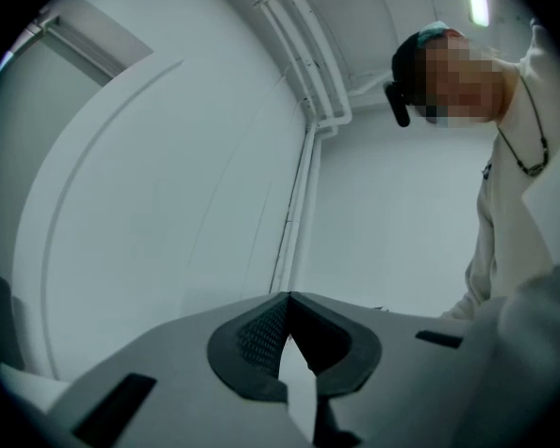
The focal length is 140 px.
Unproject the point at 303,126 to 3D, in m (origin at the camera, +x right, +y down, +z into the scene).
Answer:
(0.242, -1.065, 1.365)

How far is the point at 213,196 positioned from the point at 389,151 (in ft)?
4.913

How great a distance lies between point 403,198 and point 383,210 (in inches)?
7.57

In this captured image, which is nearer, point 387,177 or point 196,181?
point 196,181

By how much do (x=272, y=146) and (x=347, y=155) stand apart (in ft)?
2.689

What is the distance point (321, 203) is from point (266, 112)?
844 mm

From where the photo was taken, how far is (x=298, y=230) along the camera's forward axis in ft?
3.527

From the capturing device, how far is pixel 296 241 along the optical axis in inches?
41.81

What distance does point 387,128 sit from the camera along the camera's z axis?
112.7 centimetres

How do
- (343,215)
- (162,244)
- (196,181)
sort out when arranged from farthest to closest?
1. (343,215)
2. (196,181)
3. (162,244)

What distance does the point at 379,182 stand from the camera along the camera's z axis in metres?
0.999

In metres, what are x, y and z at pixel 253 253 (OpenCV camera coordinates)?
(-0.147, 0.159, 0.761)

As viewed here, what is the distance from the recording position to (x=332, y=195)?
46.67 inches

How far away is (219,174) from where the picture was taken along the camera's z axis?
59.4cm

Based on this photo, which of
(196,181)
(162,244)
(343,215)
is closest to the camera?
(162,244)

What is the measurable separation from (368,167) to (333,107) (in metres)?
0.902

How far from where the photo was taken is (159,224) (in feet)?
1.287

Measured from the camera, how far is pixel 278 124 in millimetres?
989

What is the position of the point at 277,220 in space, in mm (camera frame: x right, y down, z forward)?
(-16, -26, 958)

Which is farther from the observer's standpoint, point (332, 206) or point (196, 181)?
point (332, 206)

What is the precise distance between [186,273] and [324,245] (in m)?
0.909

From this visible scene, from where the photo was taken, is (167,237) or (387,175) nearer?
(167,237)

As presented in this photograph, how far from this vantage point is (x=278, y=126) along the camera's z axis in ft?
3.264
